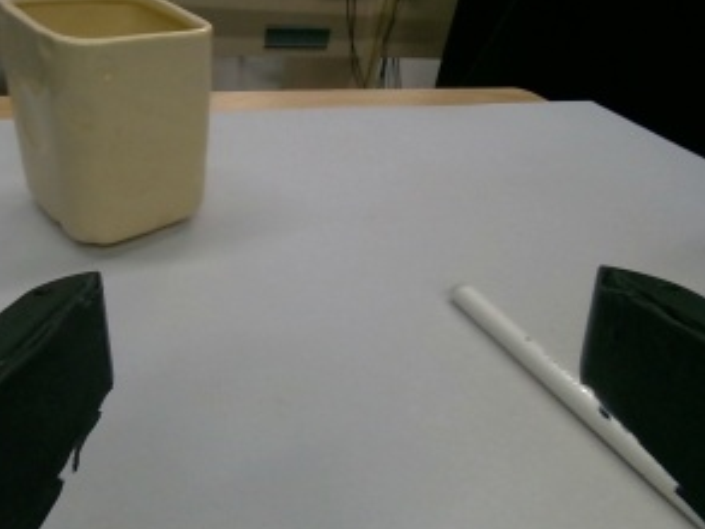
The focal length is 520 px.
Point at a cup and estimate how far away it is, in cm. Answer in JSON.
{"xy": [104, 49], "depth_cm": 21.5}
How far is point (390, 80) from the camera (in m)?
1.812
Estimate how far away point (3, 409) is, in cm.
6.2
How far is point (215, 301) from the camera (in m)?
0.263
